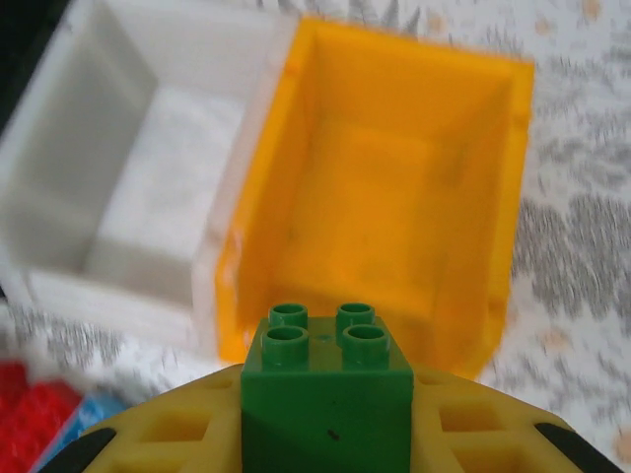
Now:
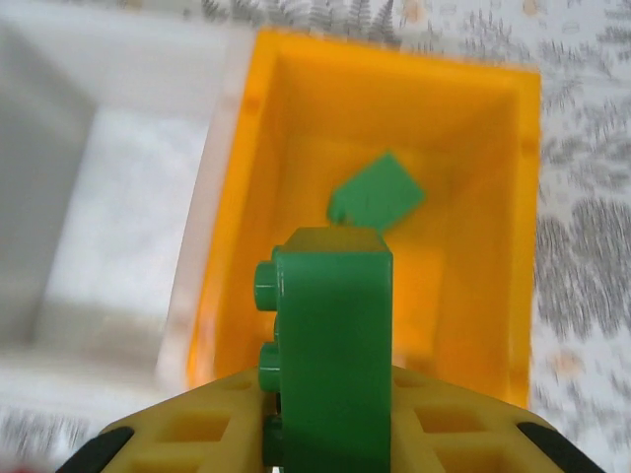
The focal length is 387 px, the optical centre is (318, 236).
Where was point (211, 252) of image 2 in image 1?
[247, 182]
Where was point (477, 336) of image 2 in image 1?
[467, 284]
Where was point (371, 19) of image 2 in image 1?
[399, 29]
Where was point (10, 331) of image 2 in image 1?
[67, 257]
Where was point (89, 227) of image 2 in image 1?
[140, 181]
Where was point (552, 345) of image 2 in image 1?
[543, 321]
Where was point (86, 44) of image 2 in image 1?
[163, 22]
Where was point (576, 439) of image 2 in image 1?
[562, 410]
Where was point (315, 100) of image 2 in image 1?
[344, 82]
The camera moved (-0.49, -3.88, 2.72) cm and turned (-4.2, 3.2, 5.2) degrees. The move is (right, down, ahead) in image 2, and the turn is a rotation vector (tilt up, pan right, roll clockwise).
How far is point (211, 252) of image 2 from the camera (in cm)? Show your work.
In image 1: (247, 182)
Lens distortion: small
Without the rotation = (247, 182) rotated by (4.2, -3.2, -5.2) degrees = (217, 160)
Disparity in y = 160 − 252 = -92 px
Pixels from centre = 160 − 236 = -76 px
Depth = (focal length × move down − pixels from centre × move ahead) ÷ disparity = (387 × (-3.88) − (-76) × 2.72) ÷ (-92) = (-1501.56 − (-206.72)) ÷ (-92) = -1294.84 ÷ (-92) = 14.1 cm
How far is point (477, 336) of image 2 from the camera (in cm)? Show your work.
In image 1: (467, 284)
Lens distortion: small
Without the rotation = (467, 284) rotated by (4.2, -3.2, -5.2) degrees = (444, 242)
Disparity in y = 242 − 336 = -94 px
Pixels from centre = 242 − 236 = 6 px
Depth = (focal length × move down − pixels from centre × move ahead) ÷ disparity = (387 × (-3.88) − 6 × 2.72) ÷ (-94) = (-1501.56 − 16.32) ÷ (-94) = -1517.88 ÷ (-94) = 16.1 cm
